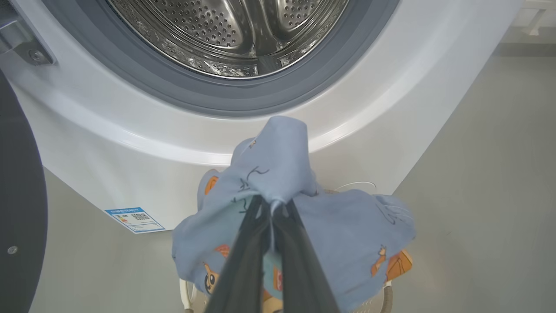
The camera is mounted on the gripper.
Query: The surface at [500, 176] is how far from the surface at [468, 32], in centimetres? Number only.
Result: 52.4
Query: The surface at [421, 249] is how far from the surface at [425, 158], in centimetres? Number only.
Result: 25.8
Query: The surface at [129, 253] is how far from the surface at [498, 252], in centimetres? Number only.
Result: 75.9
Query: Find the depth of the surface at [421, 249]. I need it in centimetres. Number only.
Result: 41.5
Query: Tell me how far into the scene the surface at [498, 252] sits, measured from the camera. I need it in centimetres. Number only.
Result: 39.8
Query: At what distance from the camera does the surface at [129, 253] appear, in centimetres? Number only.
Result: 43.2
